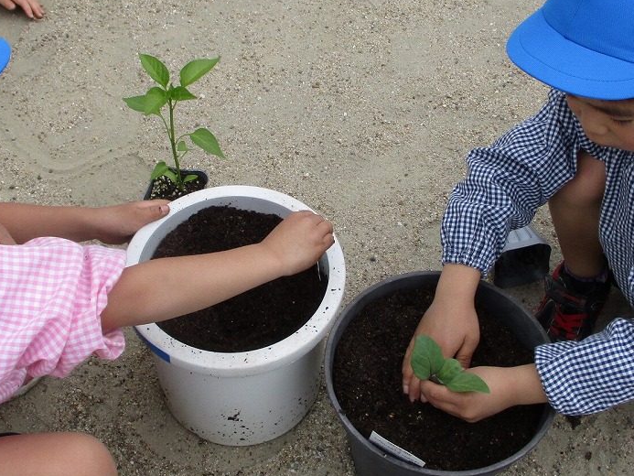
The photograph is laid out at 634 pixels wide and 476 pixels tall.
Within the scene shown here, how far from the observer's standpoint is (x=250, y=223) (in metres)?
1.51

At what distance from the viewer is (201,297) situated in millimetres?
1211

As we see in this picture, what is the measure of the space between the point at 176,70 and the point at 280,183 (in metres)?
0.49

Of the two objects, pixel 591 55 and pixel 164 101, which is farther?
pixel 164 101

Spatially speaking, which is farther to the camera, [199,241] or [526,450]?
[199,241]

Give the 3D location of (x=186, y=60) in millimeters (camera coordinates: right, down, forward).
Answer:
(-362, -490, 2225)

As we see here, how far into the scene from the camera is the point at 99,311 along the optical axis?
3.64ft

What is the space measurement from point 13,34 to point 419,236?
4.26ft

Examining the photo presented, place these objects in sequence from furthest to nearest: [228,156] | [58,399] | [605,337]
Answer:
[228,156], [58,399], [605,337]

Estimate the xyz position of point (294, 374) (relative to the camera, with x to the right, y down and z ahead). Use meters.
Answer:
(-0.04, 0.25, 1.46)

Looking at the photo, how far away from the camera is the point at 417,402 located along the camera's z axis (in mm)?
1393

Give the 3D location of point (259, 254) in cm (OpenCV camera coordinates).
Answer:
(-9, 3, 125)

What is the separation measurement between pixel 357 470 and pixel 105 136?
1077 millimetres

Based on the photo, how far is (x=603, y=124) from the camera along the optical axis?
121 centimetres

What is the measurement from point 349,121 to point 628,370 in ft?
3.51

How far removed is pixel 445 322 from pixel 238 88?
105 centimetres

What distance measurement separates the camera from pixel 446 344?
1369 mm

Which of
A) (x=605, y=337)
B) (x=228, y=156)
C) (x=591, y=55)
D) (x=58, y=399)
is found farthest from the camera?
(x=228, y=156)

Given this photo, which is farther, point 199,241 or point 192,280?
point 199,241

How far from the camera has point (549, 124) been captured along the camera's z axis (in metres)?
1.50

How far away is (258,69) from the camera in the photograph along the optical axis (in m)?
2.22

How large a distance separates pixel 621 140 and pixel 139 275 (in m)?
0.75

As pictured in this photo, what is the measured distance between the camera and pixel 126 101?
1433 millimetres
